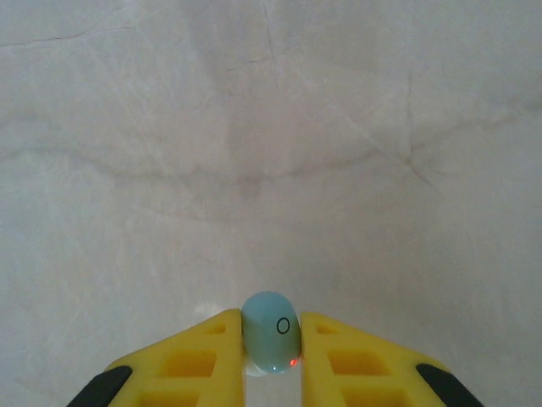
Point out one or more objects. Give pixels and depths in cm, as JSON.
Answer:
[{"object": "earbud", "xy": [271, 343], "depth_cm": 8.2}]

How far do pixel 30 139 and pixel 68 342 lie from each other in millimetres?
94

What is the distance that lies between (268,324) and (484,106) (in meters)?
0.08

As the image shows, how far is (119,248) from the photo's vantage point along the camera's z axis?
137mm

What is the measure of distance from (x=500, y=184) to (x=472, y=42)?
0.129 ft

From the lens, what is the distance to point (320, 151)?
10.6 cm

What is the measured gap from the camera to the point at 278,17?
10.5 centimetres

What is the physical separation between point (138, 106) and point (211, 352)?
9.6 cm

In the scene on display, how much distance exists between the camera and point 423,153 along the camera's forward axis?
0.10 metres

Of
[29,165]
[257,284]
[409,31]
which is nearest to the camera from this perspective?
[409,31]

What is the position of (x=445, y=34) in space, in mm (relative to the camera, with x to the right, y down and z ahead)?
(49, -47, 91)

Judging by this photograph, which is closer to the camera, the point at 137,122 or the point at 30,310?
the point at 137,122

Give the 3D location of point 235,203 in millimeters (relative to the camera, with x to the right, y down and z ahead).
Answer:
(-11, -1, 117)

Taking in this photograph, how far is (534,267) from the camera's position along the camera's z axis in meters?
0.09

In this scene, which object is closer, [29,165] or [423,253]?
[423,253]

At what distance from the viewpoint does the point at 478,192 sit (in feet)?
0.30

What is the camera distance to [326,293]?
11.1cm

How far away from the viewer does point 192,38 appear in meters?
0.12
